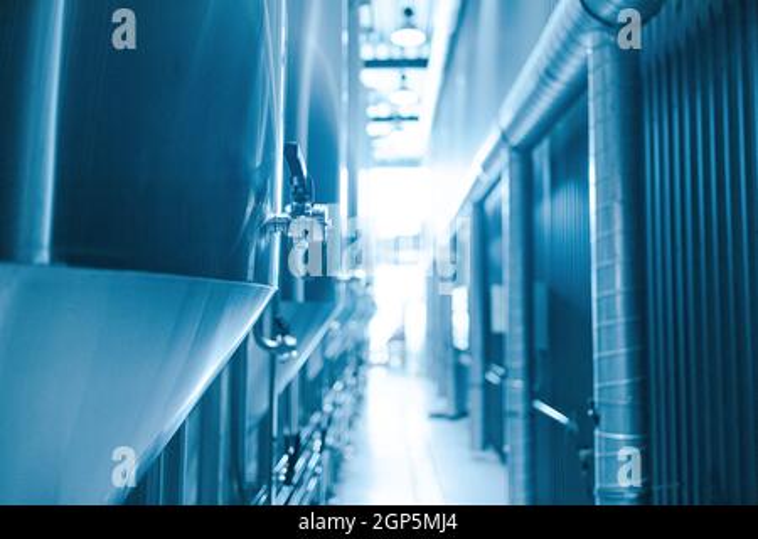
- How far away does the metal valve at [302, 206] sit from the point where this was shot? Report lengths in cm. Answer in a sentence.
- Along the camera's viewing axis, the metal valve at [302, 206] is 166.1 cm out.
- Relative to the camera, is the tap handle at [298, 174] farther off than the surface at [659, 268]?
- no
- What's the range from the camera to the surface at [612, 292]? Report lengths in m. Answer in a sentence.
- The distance between the lens and the surface at [612, 292] is 2.089 m.
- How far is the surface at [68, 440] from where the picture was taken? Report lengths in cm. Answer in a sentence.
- The depth of the surface at [68, 440] is 125.1 cm.
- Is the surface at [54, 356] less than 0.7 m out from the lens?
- no
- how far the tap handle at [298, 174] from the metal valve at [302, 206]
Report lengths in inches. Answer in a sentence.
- A string stretched from the tap handle at [298, 174] to the metal valve at [302, 206] would measure 2.4 in.
